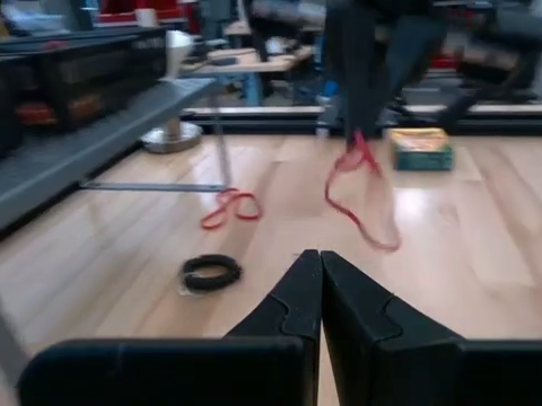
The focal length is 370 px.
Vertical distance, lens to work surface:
21 centimeters
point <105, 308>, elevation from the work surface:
0 centimeters
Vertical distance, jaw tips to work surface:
13 centimeters
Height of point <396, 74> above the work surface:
16 centimeters
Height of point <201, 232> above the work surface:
0 centimeters
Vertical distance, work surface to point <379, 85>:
16 centimeters
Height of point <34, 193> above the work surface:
13 centimeters
